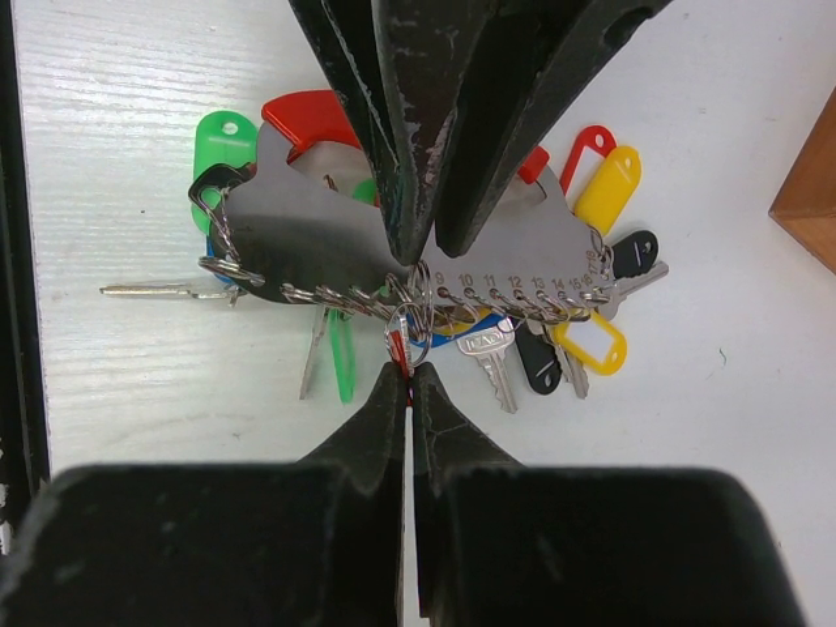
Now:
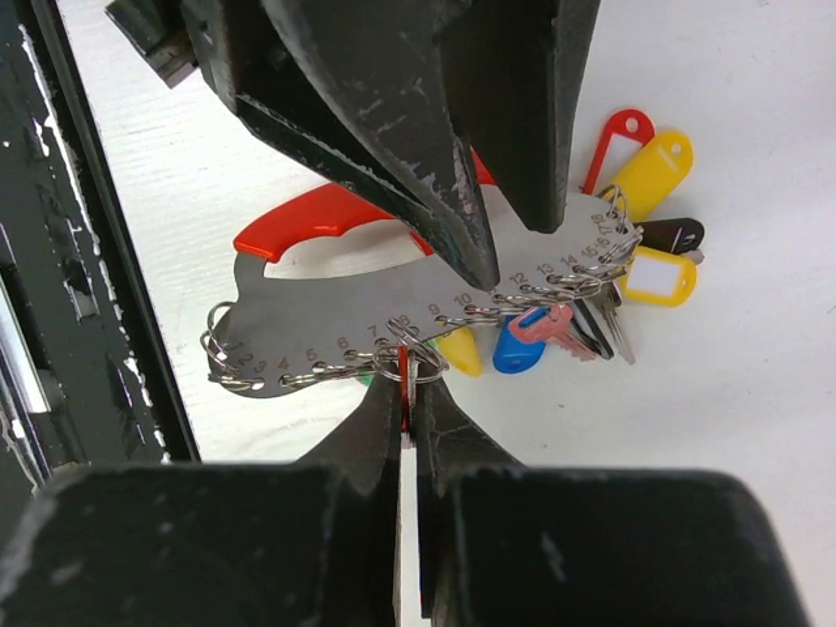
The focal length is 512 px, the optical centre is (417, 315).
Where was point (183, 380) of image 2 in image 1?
[50, 341]
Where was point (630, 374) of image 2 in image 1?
[552, 410]
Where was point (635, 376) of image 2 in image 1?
[556, 414]
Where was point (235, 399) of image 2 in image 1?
[121, 375]
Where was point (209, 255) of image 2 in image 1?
[132, 191]
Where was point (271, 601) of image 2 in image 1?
on the gripper
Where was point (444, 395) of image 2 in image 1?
on the gripper
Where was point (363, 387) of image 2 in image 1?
[287, 385]
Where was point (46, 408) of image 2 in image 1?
out of view
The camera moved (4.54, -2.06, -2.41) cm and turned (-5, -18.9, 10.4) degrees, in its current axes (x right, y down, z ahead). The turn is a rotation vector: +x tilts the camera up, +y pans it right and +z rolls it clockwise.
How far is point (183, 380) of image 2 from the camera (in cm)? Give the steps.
Same point in image 1: (50, 341)
Lens distortion: small
Without the rotation = (50, 341) rotated by (5, 18.9, -10.4) degrees = (268, 337)
Shift in x = 268 - 183 = 85 px
Pixels from centre = 268 - 417 = -149 px
Depth = (focal length * move right - pixels from centre * move ahead) / shift = (512 * 4.54 - (-149) * (-2.41)) / 85 = (2324.48 - 359.09) / 85 = 1965.39 / 85 = 23.1 cm
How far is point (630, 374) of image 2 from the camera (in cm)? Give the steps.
Same point in image 1: (552, 410)
Lens distortion: small
Without the rotation = (552, 410) rotated by (5, 18.9, -10.4) degrees = (769, 329)
Shift in x = 769 - 630 = 139 px
Pixels from centre = 769 - 417 = 352 px
Depth = (focal length * move right - pixels from centre * move ahead) / shift = (512 * 4.54 - 352 * (-2.41)) / 139 = (2324.48 - (-848.32)) / 139 = 3172.8 / 139 = 22.8 cm
